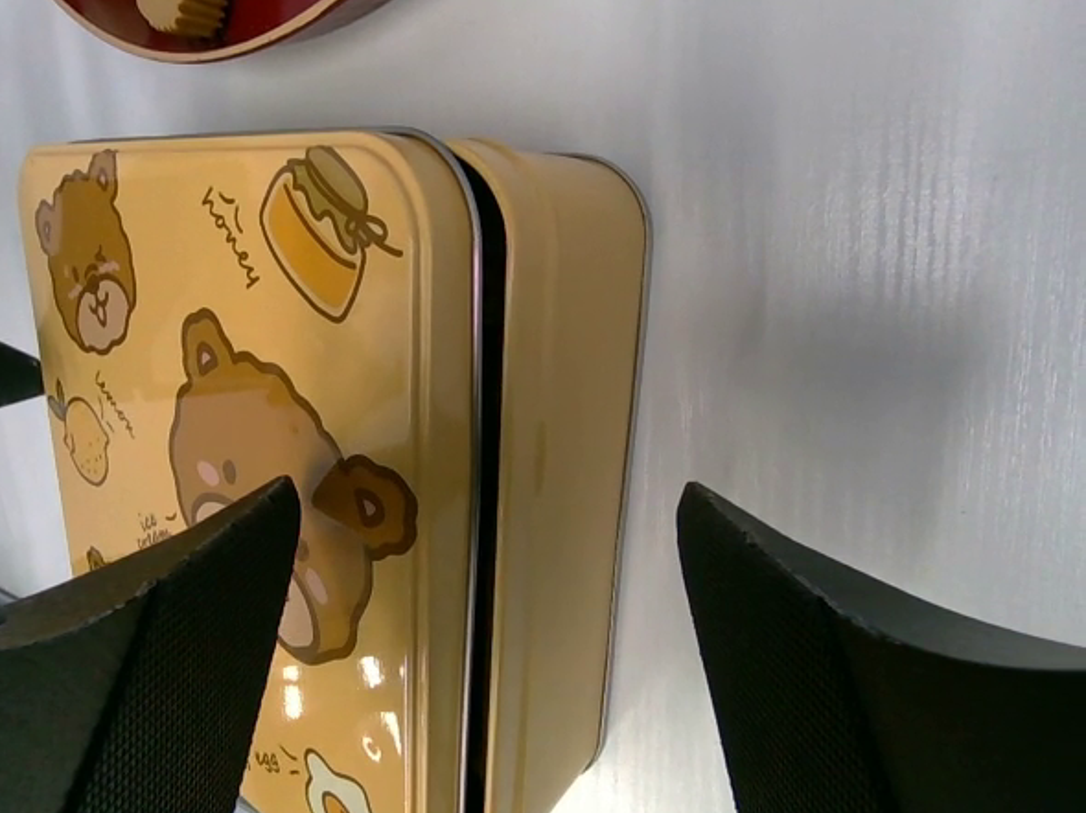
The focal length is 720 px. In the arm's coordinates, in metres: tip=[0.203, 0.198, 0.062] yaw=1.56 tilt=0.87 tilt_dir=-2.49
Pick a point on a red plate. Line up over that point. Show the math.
Red plate: pixel (304, 22)
Spot straight below the gripper: (486, 503)
Gap right in the image: about -0.071 m
Gap up in the image: about 0.107 m
Image right, in the arm's axes = (cos(yaw), sin(yaw)) = (cos(1.56), sin(1.56)) = (0.011, 1.000)
Image up, in the arm's axes = (-sin(yaw), cos(yaw)) = (-1.000, 0.011)
Move = gap right * image right + gap up * image up = -0.071 * (0.011, 1.000) + 0.107 * (-1.000, 0.011) = (-0.108, -0.070) m
New position = tip + move = (0.203, 0.198) + (-0.108, -0.070) = (0.095, 0.128) m
Distance to move = sqrt((-0.108)^2 + (-0.070)^2) = 0.129 m
Lined up to begin with (within 0.02 m)? 0.129 >= 0.02, so no
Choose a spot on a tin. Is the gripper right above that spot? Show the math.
Tin: pixel (543, 436)
Spot straight below the gripper: (486, 503)
Gap right in the image: about 0.009 m
Gap up in the image: about 0.014 m
Image right, in the arm's axes = (cos(yaw), sin(yaw)) = (cos(1.56), sin(1.56)) = (0.011, 1.000)
Image up, in the arm's axes = (-sin(yaw), cos(yaw)) = (-1.000, 0.011)
Move = gap right * image right + gap up * image up = 0.009 * (0.011, 1.000) + 0.014 * (-1.000, 0.011) = (-0.014, 0.009) m
New position = tip + move = (0.203, 0.198) + (-0.014, 0.009) = (0.189, 0.207) m
Distance to move = sqrt((-0.014)^2 + 0.009^2) = 0.017 m
Lined up (within 0.02 m)? 0.017 < 0.02, so yes
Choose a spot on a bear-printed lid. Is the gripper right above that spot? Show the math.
Bear-printed lid: pixel (240, 308)
Spot straight below the gripper: (486, 503)
Gap right in the image: about -0.049 m
Gap up in the image: about 0.039 m
Image right, in the arm's axes = (cos(yaw), sin(yaw)) = (cos(1.56), sin(1.56)) = (0.011, 1.000)
Image up, in the arm's axes = (-sin(yaw), cos(yaw)) = (-1.000, 0.011)
Move = gap right * image right + gap up * image up = -0.049 * (0.011, 1.000) + 0.039 * (-1.000, 0.011) = (-0.040, -0.049) m
New position = tip + move = (0.203, 0.198) + (-0.040, -0.049) = (0.163, 0.149) m
Distance to move = sqrt((-0.040)^2 + (-0.049)^2) = 0.063 m
Lined up (within 0.02 m)? 0.063 >= 0.02, so no
